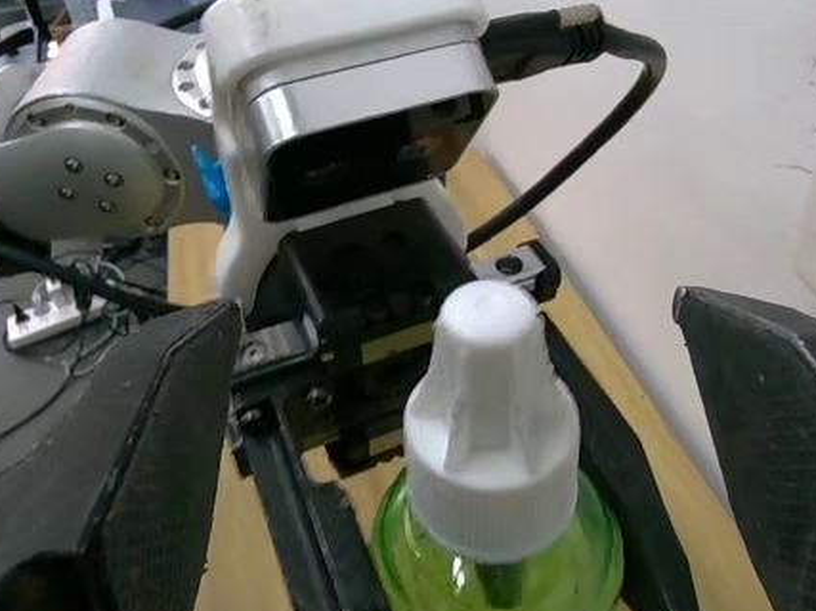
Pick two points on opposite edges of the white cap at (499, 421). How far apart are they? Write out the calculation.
Actual size: about 2.5 cm
Opposite edges: (406, 421), (578, 421)
Apparent size = 578 - 406 = 172 px
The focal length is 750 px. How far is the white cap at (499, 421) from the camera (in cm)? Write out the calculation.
Distance from the camera = focal length * actual size / apparent size = 750 * 2.5 / 172 = 10.9 cm
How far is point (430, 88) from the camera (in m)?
0.12
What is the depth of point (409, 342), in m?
0.16
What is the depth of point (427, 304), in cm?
15.3
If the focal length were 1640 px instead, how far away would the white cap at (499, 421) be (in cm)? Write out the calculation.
Distance from the camera = focal length * actual size / apparent size = 1640 * 2.5 / 172 = 23.8 cm
